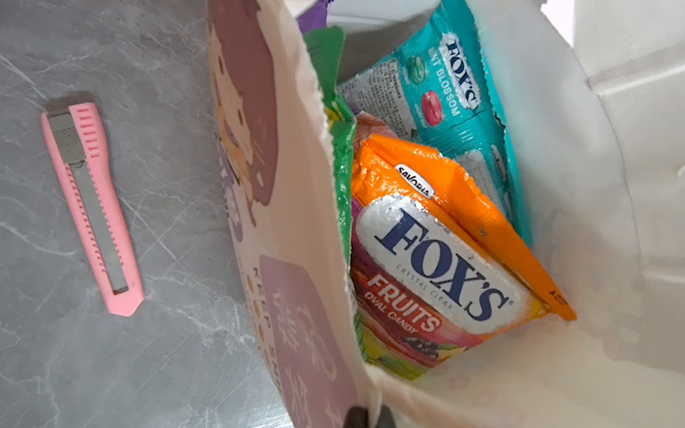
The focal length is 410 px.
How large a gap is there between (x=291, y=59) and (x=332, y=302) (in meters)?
0.050

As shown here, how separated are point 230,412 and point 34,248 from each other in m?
0.179

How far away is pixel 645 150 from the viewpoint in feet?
0.478

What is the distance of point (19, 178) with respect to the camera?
0.298 meters

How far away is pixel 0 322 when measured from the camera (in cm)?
29.7

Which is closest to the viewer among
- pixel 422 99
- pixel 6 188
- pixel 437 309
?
pixel 437 309

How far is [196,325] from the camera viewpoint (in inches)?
12.91

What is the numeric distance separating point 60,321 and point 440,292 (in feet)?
0.882

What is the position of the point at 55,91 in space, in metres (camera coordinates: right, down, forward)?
(-0.203, -0.082, 0.303)

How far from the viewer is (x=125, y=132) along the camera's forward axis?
315 millimetres

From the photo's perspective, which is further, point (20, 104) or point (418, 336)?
point (20, 104)

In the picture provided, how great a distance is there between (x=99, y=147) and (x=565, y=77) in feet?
0.980

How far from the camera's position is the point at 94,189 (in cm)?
30.2

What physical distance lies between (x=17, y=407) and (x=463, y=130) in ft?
1.117

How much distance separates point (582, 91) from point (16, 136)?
13.84 inches

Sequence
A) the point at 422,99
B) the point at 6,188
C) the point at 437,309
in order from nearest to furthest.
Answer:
the point at 437,309
the point at 422,99
the point at 6,188

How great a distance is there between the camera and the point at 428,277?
0.200 meters

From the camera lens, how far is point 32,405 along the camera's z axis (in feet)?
0.989

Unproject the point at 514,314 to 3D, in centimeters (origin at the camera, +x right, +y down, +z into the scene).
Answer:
(9.0, 4.8, 20.8)

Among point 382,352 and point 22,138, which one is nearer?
point 382,352

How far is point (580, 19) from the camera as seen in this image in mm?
143

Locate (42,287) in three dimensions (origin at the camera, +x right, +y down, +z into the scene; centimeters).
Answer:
(-20.7, 4.7, 30.2)

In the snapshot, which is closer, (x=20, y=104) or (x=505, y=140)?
(x=505, y=140)
